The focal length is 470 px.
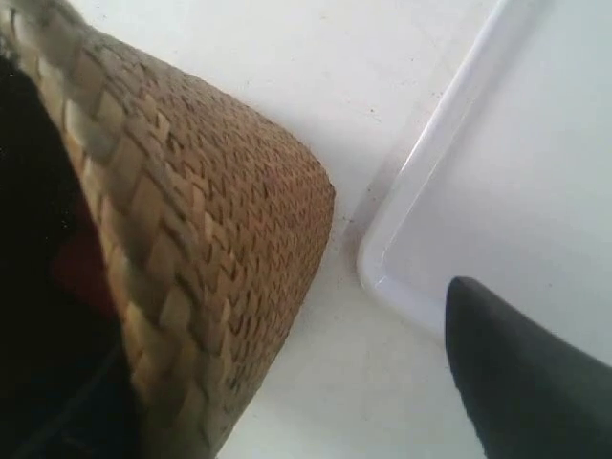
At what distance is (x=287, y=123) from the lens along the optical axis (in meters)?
0.33

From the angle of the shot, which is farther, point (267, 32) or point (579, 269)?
point (267, 32)

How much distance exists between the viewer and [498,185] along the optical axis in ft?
0.97

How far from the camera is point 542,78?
0.942ft

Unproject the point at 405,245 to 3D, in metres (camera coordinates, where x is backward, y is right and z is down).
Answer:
(-0.310, 0.067, 0.024)

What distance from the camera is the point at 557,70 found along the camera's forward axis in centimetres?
28.5

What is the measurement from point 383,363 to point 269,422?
0.10m

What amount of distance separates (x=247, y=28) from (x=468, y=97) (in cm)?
15.7

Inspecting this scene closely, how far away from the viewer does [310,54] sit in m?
0.32

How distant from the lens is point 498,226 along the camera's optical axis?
0.972 feet

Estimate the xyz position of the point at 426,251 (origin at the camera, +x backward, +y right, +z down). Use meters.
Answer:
(-0.307, 0.079, 0.027)

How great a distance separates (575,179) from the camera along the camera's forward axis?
0.28 metres

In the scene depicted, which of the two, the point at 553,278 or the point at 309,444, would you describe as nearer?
the point at 553,278

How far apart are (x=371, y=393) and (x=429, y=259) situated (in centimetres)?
10.0

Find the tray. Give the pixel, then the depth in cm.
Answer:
[536,142], 28.9 cm

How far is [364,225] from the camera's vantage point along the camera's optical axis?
1.036 feet

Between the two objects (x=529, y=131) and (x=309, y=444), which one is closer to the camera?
(x=529, y=131)

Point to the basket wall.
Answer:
[220,191]
